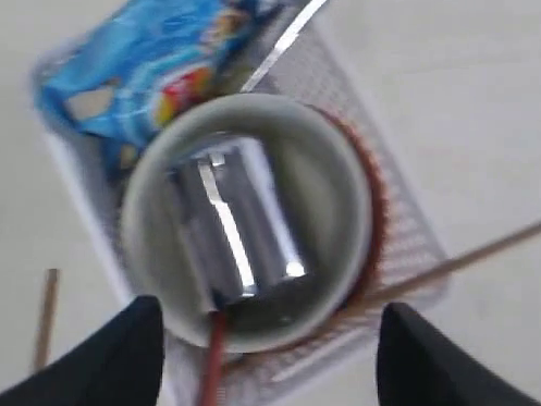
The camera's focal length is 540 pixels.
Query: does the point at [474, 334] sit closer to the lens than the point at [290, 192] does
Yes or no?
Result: No
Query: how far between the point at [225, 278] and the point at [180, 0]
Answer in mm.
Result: 134 mm
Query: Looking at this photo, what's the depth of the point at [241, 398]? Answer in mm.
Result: 327 mm
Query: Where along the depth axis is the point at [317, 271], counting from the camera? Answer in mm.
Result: 275 mm
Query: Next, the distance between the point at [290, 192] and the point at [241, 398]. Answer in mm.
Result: 136 mm
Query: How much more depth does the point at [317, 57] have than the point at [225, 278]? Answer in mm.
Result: 122 mm
